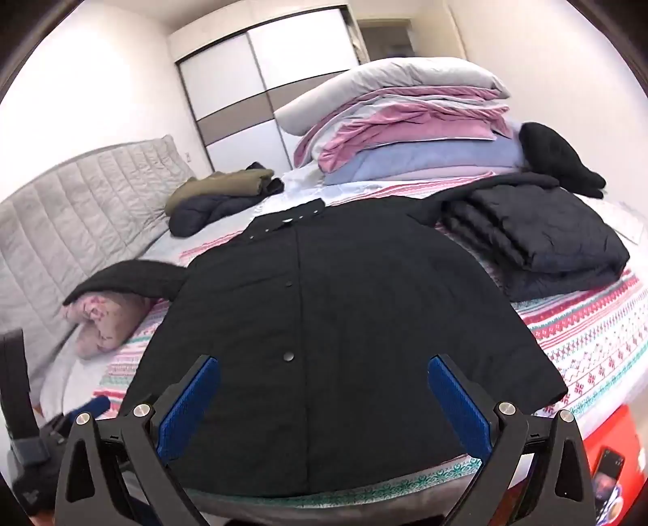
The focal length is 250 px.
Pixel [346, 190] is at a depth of 81.8 centimeters.
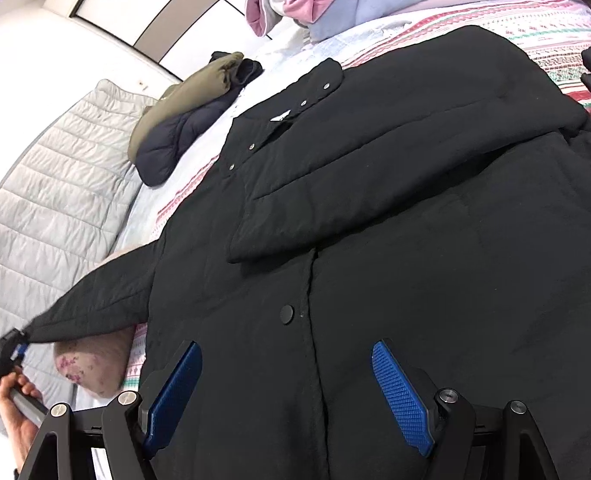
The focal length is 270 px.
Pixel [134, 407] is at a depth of 5.9 centimeters.
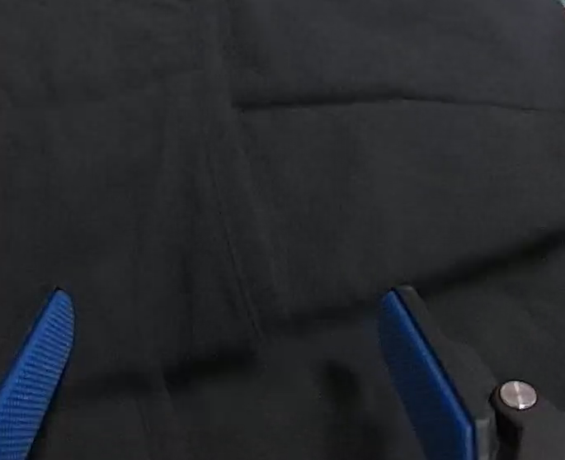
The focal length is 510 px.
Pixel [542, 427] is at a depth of 7.2 centimeters.
